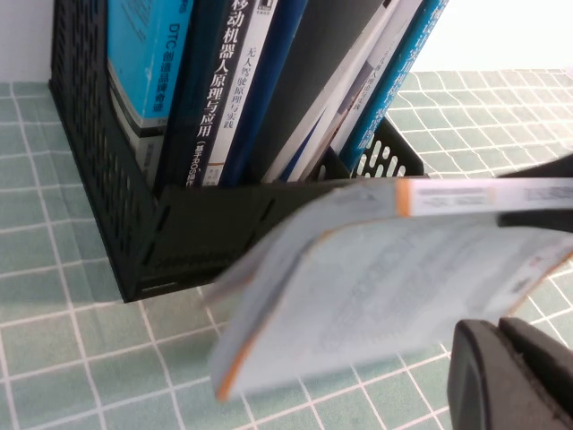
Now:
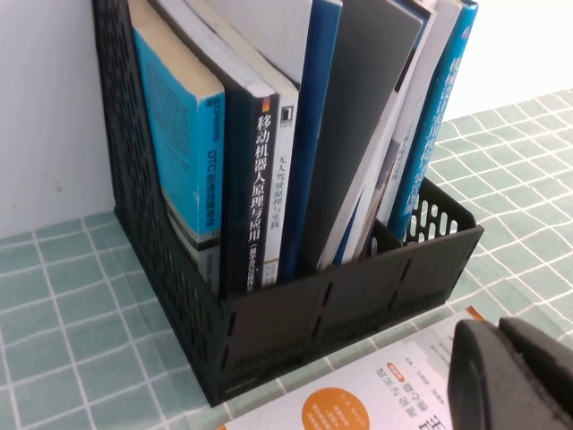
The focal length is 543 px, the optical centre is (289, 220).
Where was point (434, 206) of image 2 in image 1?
[387, 148]
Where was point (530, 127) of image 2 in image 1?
[487, 97]
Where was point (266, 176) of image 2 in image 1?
[230, 67]
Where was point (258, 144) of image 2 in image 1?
[229, 26]
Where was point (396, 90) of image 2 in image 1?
[384, 5]
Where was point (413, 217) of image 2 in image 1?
[363, 156]
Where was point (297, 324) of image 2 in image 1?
[230, 235]
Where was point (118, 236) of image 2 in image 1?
[49, 111]
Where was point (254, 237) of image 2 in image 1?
[204, 134]
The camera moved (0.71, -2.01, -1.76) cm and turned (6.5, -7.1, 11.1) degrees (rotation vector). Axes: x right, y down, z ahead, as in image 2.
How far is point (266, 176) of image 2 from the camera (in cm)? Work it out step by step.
In image 1: (230, 67)
Lens distortion: small
With the camera's turn undone = (230, 67) rotated by (-6.5, 7.1, -11.1) degrees = (276, 140)
Shift in y = 140 - 176 = -36 px
Pixels from centre = 140 - 220 = -80 px
Depth = (focal length × move down - pixels from centre × move ahead) / shift = (543 × (-2.01) - (-80) × (-1.76)) / (-36) = (-1091.43 - 140.8) / (-36) = -1232.23 / (-36) = 34.2 cm
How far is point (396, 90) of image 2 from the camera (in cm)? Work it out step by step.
In image 1: (384, 5)
Lens distortion: small
With the camera's turn undone = (384, 5) rotated by (-6.5, 7.1, -11.1) degrees = (412, 49)
Shift in y = 49 - 90 = -41 px
Pixels from centre = 49 - 220 = -171 px
Depth = (focal length × move down - pixels from centre × move ahead) / shift = (543 × (-2.01) - (-171) × (-1.76)) / (-41) = (-1091.43 - 300.96) / (-41) = -1392.39 / (-41) = 34.0 cm
